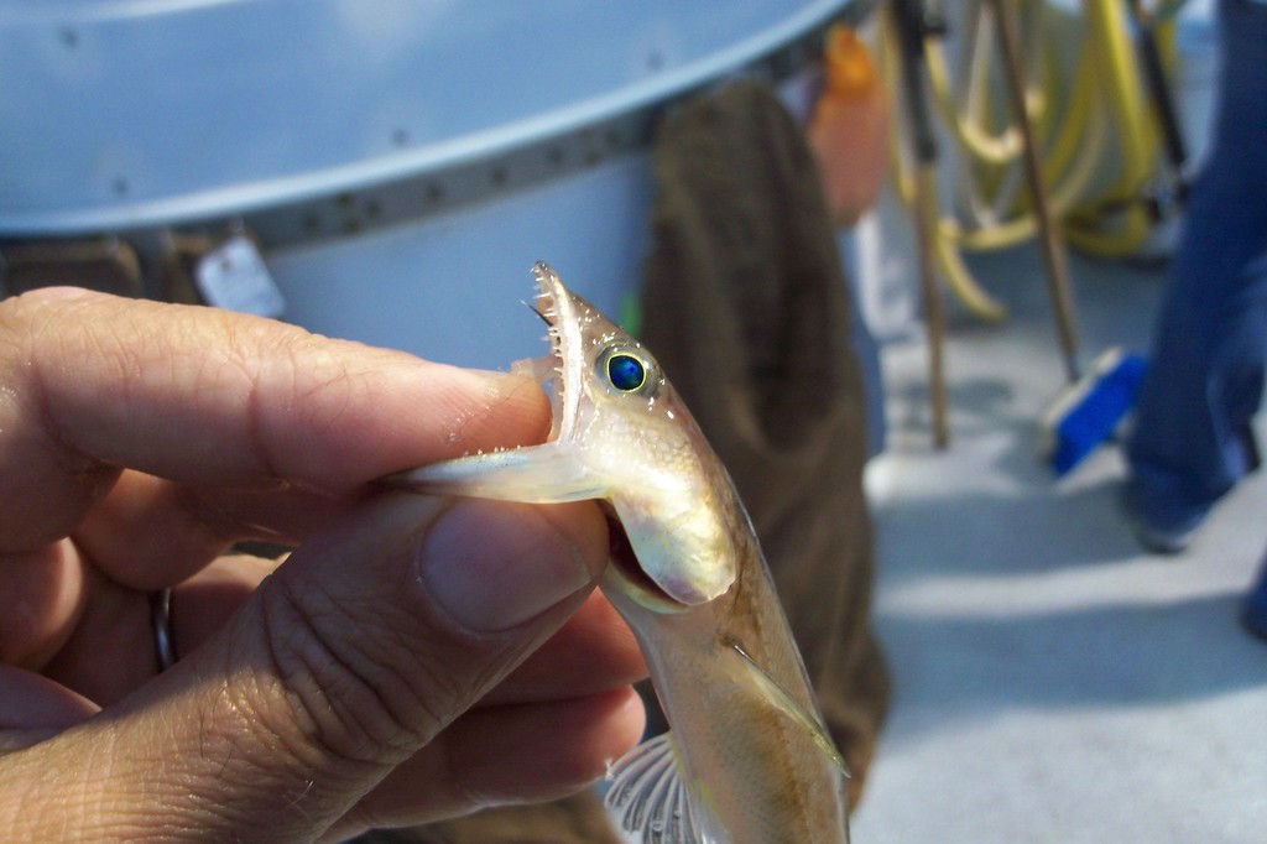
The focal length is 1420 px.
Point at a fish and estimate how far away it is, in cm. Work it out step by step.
Pixel: (672, 592)
Edges: (535, 267), (783, 840)
Apparent span = sqrt((783 - 535)^2 + (840 - 267)^2) = 624 px
True span: about 6.4 cm
Depth = focal length * true span / apparent span = 1420 * 6.4 / 624 = 14.6 cm
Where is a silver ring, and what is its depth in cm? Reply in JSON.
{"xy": [162, 628], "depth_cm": 17.5}
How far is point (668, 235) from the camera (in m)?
0.250
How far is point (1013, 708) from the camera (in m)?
0.258
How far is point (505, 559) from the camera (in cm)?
13.7
